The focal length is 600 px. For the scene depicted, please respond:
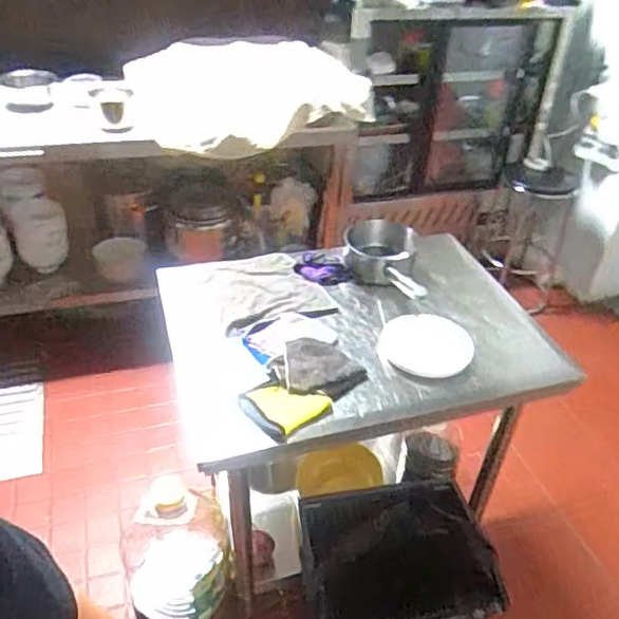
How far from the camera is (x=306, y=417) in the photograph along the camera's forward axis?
3.334ft

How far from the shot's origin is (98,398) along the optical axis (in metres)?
1.825

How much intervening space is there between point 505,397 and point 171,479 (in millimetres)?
682

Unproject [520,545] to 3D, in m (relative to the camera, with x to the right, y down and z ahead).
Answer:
(0.538, 0.602, 1.543)

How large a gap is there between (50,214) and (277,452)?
134.8 cm

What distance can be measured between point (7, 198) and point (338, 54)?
3.791 feet

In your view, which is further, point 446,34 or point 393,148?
point 393,148

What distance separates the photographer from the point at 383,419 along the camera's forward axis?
3.326 feet

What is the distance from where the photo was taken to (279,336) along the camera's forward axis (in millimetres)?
1145

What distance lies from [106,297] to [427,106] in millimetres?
1228

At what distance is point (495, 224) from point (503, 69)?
1.716ft

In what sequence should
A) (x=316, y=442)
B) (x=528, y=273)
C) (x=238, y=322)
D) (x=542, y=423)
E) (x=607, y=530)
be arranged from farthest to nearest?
(x=528, y=273)
(x=542, y=423)
(x=607, y=530)
(x=238, y=322)
(x=316, y=442)

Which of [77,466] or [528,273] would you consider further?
[528,273]

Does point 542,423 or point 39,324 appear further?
point 39,324

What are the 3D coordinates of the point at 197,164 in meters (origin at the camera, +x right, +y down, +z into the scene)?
(-0.376, -0.486, 2.023)

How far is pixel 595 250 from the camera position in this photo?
6.816 feet

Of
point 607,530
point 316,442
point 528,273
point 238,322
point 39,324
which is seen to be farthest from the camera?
point 528,273

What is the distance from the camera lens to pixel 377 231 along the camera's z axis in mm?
1393

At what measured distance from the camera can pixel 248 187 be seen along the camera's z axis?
2095 mm

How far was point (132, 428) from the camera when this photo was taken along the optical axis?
177.7 centimetres

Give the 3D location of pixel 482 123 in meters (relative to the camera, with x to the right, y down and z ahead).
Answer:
(0.618, -0.667, 2.163)

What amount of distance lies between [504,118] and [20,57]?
5.150ft

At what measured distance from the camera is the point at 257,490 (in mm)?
1465
